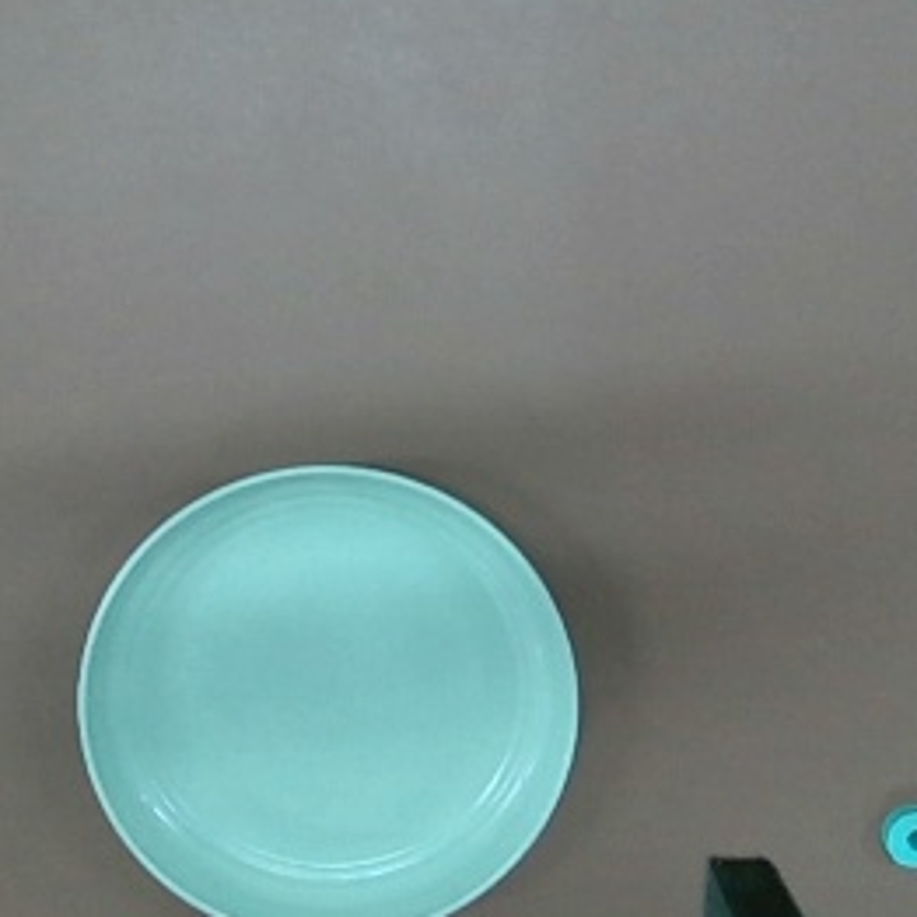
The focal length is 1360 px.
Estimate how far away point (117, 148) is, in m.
0.535
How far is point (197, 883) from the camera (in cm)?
54.9
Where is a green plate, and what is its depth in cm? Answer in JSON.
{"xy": [330, 666], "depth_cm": 55.5}
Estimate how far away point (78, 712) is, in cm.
56.3
